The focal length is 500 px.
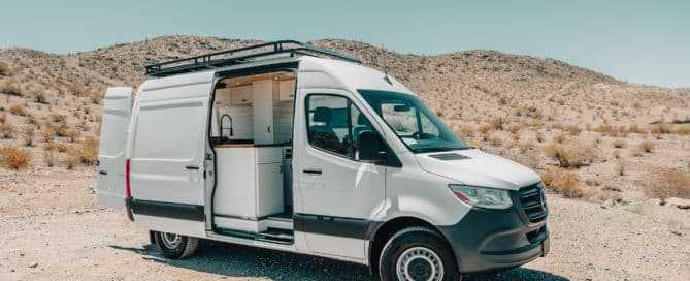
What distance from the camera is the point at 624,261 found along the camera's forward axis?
7.29 metres

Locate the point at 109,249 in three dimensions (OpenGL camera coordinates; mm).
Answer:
(-3873, -1792, -8188)

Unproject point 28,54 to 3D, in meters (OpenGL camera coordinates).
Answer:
(-31.57, 8.59, -49.56)

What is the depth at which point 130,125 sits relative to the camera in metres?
7.96

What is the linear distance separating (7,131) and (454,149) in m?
22.9

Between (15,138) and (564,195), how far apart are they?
72.5ft

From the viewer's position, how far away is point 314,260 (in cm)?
740

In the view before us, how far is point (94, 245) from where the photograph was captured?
331 inches

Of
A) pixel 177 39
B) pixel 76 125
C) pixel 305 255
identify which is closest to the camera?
pixel 305 255

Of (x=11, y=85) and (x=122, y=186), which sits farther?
(x=11, y=85)

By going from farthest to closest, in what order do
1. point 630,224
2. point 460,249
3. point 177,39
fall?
point 177,39, point 630,224, point 460,249

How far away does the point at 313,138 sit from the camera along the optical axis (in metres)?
5.93

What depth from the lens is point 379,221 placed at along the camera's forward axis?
212 inches

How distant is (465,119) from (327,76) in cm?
3717

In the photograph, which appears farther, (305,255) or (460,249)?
(305,255)

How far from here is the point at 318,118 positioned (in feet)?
19.6

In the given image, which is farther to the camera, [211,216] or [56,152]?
[56,152]

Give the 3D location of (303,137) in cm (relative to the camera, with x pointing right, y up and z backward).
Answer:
(-50, 3, -596)

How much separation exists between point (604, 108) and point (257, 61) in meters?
50.0

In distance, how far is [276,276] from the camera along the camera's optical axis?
21.8 feet

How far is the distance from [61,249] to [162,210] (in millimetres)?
2195

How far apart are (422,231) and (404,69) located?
64.0 meters

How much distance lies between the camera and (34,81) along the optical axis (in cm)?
3656
